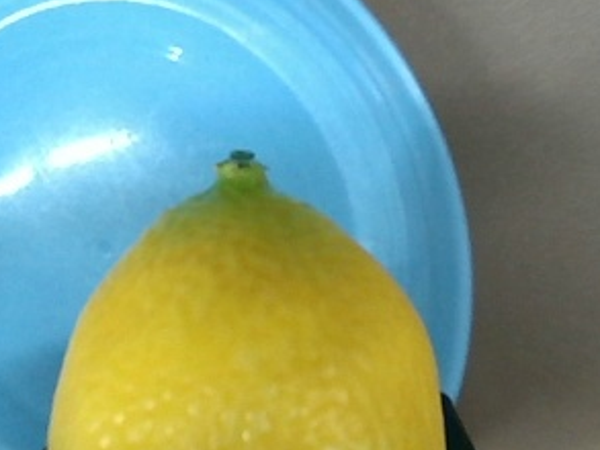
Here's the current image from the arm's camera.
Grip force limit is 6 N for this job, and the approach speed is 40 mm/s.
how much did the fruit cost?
Can't tell the price from a photo.

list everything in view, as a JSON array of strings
["lemon", "blue bowl or plate", "grey-brown surface", "black object at the lower right edge of the fruit"]

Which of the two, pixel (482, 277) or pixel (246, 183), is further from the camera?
pixel (482, 277)

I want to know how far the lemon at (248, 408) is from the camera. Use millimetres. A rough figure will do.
approximately 102 mm

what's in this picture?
A close-up of a yellow lemon with a greenish stem end, over a shiny blue round dish on a grey-brown surface.

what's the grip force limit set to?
The grip force limit is 6 N.

